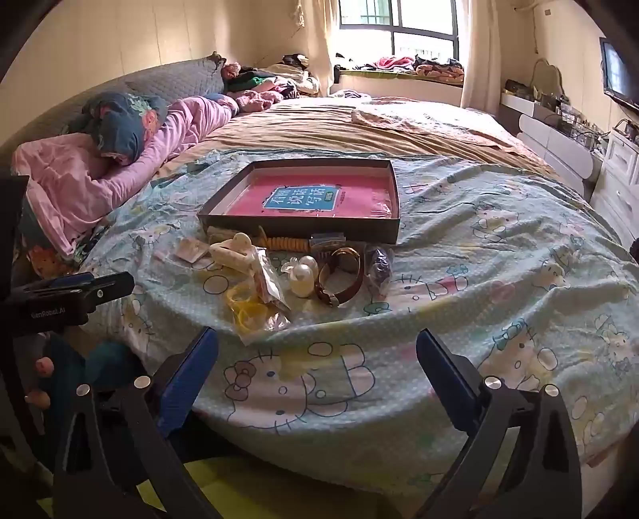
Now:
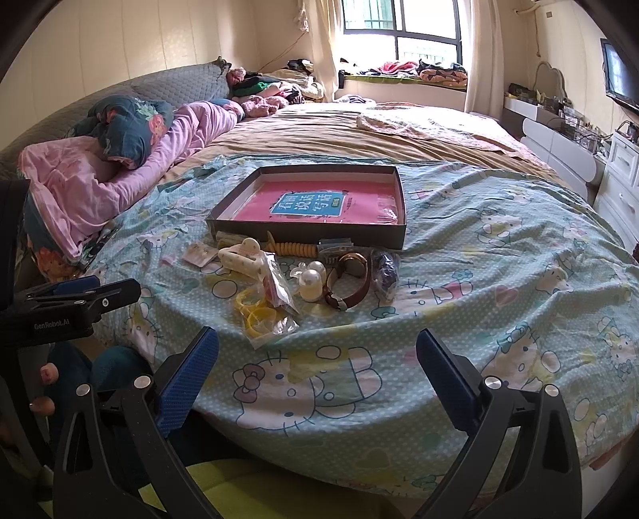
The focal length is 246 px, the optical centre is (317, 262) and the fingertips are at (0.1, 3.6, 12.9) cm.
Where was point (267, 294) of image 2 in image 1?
[257, 290]
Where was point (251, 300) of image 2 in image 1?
[242, 295]
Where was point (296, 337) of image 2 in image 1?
[288, 334]
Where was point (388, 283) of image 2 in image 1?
[381, 278]
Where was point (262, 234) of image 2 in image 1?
[254, 229]
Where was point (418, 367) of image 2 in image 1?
[413, 365]
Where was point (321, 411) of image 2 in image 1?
[313, 409]
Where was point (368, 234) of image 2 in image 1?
[361, 228]
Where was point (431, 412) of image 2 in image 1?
[426, 411]
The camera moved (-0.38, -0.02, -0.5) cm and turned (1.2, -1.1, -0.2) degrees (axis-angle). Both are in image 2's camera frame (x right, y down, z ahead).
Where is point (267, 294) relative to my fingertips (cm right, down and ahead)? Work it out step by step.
In image 1: (257, 290)
Lens distortion: small
Without the rotation = (257, 290) rotated by (-1.2, 1.1, 0.2) degrees = (262, 295)
Parallax in x = 262 - 267 = -5 px, too small to triangulate
Depth ≈ 25.0 cm
Right of the camera = (x - centre x) · depth / focal length = (267 - 317) · 25.0 / 246 = -5.1 cm
Down from the camera = (y - centre y) · depth / focal length = (294 - 262) · 25.0 / 246 = 3.3 cm
Offset = (right, down, depth) - fingertips = (-5.1, 3.3, 25.0) - (0.1, 3.6, 12.9) = (-5.2, -0.3, 12.1) cm
Between the fingers? no
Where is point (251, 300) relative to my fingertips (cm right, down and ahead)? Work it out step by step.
In image 1: (242, 295)
Lens distortion: small
Without the rotation = (242, 295) rotated by (-1.2, 1.1, 0.2) degrees = (247, 300)
Parallax in x = 247 - 251 = -4 px, too small to triangulate
Depth ≈ 26.0 cm
Right of the camera ≈ -7.2 cm
Down from the camera ≈ 4.1 cm
Offset = (right, down, depth) - fingertips = (-7.2, 4.1, 26.0) - (0.1, 3.6, 12.9) = (-7.3, 0.5, 13.1) cm
Between the fingers? no
